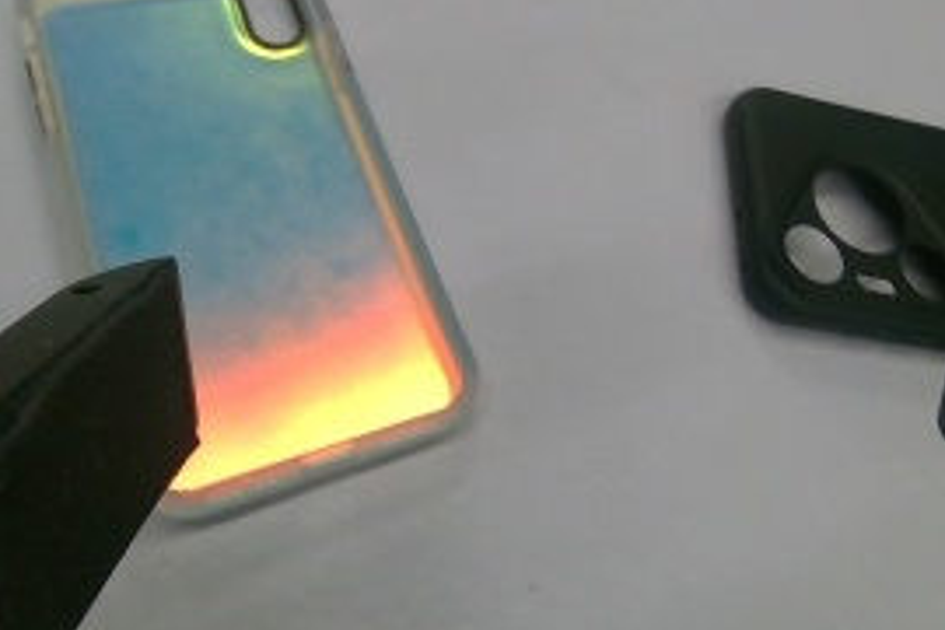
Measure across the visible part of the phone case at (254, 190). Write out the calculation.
Actual size ~ 7.8 cm
Opposite edges: (71, 260), (379, 143)
Size in the image = sqrt((379 - 71)**2 + (260 - 143)**2) = 329 px
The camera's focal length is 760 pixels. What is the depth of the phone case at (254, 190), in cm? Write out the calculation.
Distance = focal length * actual size / size in the image = 760 * 7.8 / 329 = 18.0 cm
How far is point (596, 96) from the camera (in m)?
0.227
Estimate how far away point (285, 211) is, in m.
0.185
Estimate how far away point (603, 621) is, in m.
0.159
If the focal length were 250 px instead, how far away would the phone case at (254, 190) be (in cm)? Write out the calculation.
Distance = focal length * actual size / size in the image = 250 * 7.8 / 329 = 5.9 cm
